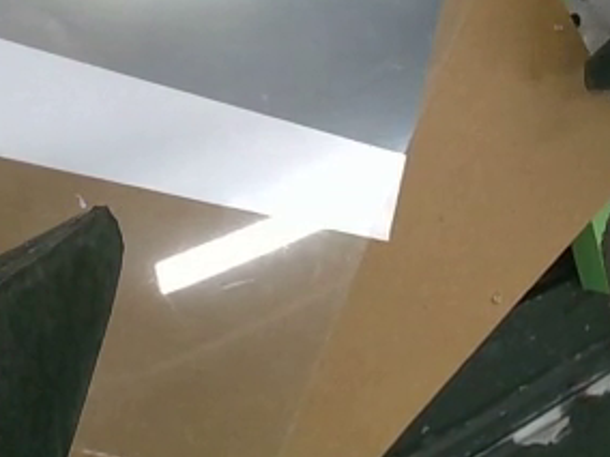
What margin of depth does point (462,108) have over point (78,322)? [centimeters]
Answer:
24.7cm
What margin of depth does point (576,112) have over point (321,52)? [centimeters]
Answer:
5.7cm
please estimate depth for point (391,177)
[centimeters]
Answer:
36.7cm
